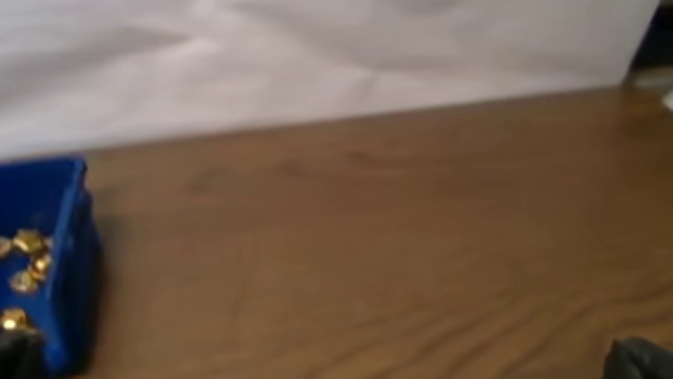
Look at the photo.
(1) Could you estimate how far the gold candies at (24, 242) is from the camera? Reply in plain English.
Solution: Somewhere near 497 mm.
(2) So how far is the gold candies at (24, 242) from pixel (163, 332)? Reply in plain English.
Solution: The distance is about 154 mm.
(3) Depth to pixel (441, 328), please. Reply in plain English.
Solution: Depth: 450 mm.
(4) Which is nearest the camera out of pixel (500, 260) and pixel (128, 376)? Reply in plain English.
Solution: Pixel (128, 376), I think.
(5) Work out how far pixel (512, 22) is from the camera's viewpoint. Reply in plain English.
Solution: About 653 mm.
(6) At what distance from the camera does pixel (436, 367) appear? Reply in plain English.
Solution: 423 mm, roughly.
